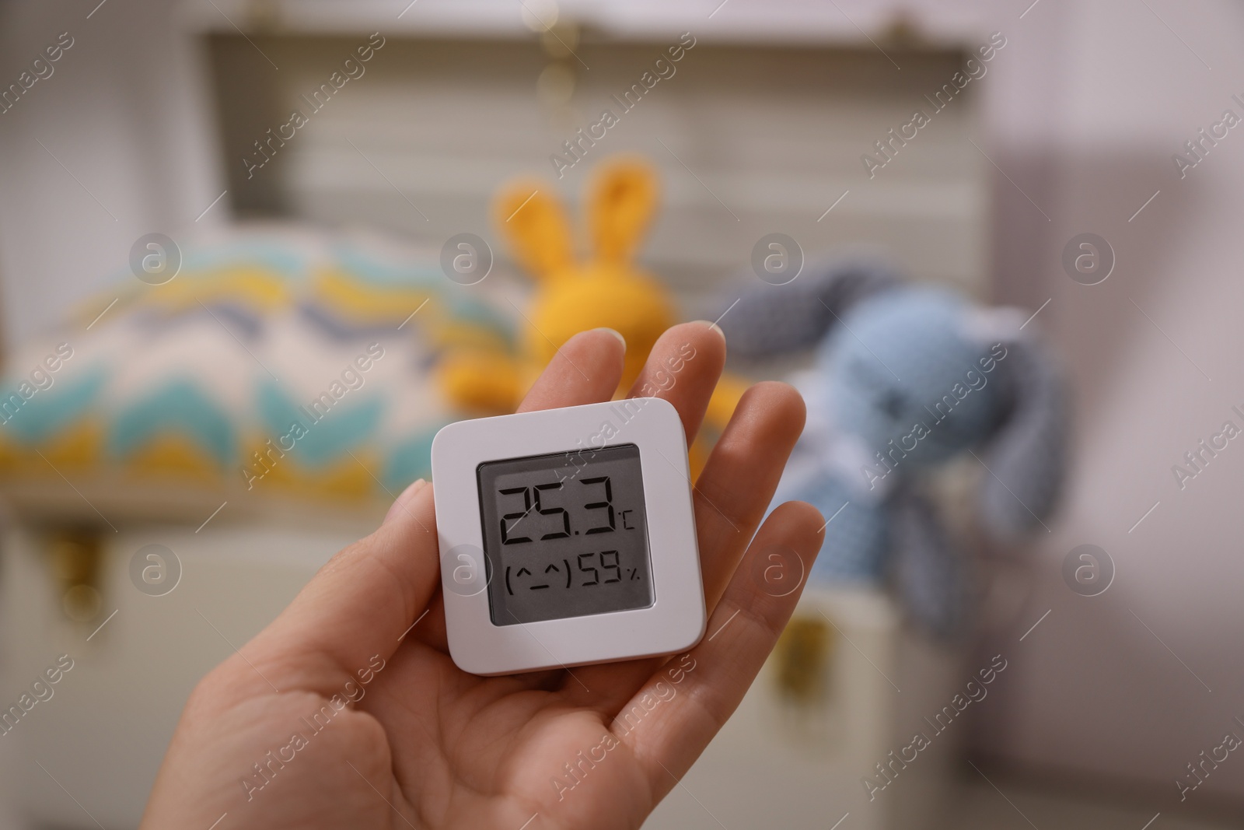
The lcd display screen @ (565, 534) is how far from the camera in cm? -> The camera is 25.0cm from the lcd display screen @ (565, 534).
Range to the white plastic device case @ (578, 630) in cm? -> Approximately 24.7cm.
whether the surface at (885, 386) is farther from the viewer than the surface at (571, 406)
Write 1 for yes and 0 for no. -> 1
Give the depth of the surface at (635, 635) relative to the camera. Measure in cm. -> Its depth is about 24.6cm.
